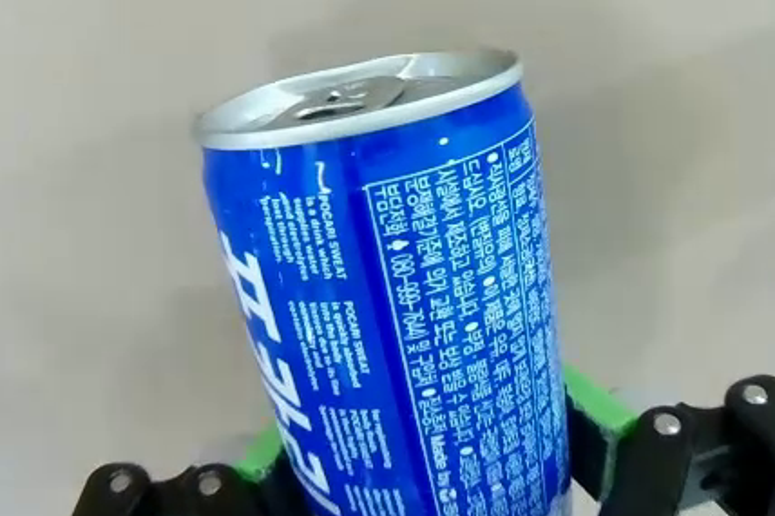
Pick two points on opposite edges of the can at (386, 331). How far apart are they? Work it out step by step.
True size: about 4.7 cm
Endpoints: (256, 358), (553, 299)
Size in the image = sqrt((553 - 256)^2 + (358 - 299)^2) = 303 px
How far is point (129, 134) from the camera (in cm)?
15.8
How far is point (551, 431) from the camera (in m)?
0.102
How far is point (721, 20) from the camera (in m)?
0.161
